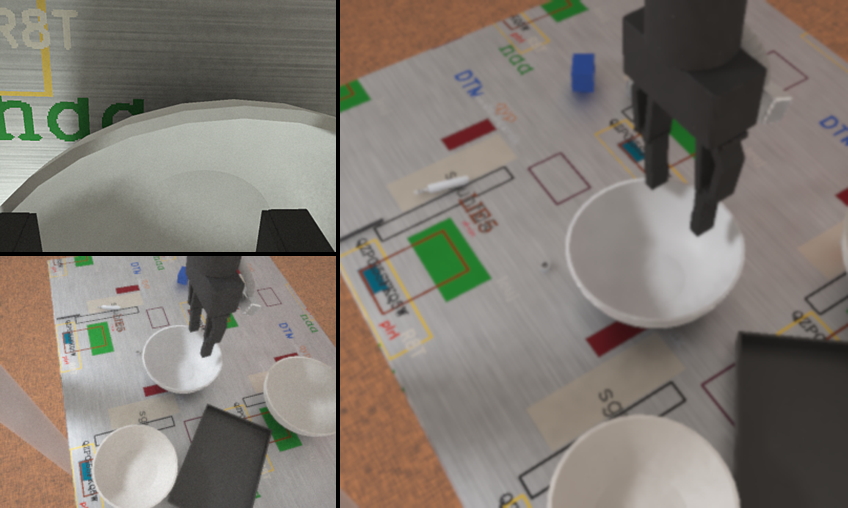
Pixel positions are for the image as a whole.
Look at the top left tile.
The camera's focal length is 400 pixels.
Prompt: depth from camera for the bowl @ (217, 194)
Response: ~15.7 cm.

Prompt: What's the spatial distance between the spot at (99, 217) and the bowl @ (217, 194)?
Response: ~4.8 cm.

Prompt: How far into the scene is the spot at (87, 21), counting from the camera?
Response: ~13.2 cm.

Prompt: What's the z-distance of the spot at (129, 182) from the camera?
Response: ~15.1 cm.

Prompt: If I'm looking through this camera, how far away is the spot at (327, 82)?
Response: ~14.4 cm.

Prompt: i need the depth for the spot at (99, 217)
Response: ~15.5 cm.

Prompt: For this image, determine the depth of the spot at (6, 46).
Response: ~13.4 cm.

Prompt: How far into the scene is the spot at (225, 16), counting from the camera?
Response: ~13.3 cm.

